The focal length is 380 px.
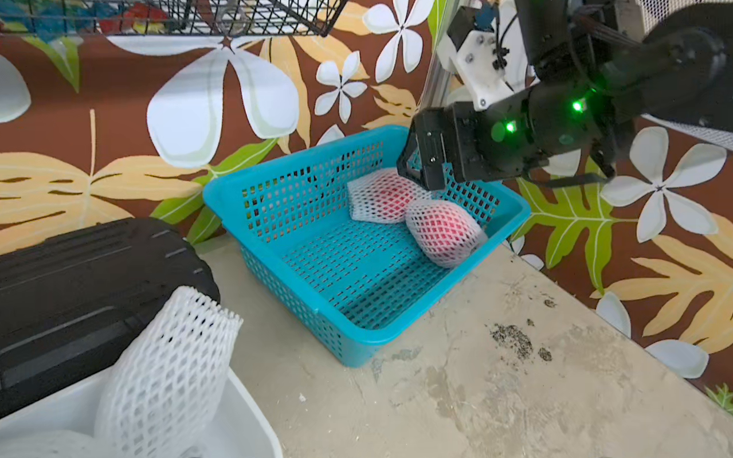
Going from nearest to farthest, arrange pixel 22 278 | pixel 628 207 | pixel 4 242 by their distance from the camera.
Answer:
pixel 22 278 → pixel 4 242 → pixel 628 207

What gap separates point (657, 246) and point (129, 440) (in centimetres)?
63.5

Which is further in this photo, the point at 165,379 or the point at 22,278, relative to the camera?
the point at 22,278

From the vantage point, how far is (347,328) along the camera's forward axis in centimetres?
32.1

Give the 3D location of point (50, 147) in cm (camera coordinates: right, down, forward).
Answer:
(-28.3, -6.6, 38.1)

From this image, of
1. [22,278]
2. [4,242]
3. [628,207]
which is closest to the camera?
[22,278]

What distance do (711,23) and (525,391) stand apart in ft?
1.174

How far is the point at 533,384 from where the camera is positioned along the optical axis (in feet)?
1.414

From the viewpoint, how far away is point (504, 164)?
33.9cm

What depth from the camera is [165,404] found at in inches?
10.38

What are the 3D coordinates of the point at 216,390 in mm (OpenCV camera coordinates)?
(-111, 114, 291)

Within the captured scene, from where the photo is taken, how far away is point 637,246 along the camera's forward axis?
1.760 feet

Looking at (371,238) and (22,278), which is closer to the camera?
(22,278)

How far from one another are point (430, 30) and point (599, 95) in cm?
44.4

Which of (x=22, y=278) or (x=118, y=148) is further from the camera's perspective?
(x=118, y=148)

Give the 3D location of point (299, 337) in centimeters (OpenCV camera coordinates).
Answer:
(-7.3, 11.5, 43.0)

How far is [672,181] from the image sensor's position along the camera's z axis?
1.581 feet

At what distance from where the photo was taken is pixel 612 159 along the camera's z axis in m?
0.267

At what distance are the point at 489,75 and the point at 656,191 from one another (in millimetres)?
331

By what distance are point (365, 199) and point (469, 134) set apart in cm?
24.4

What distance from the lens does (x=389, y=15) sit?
56.9 cm

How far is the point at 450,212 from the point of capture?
1.712 ft

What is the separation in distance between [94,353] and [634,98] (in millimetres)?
426
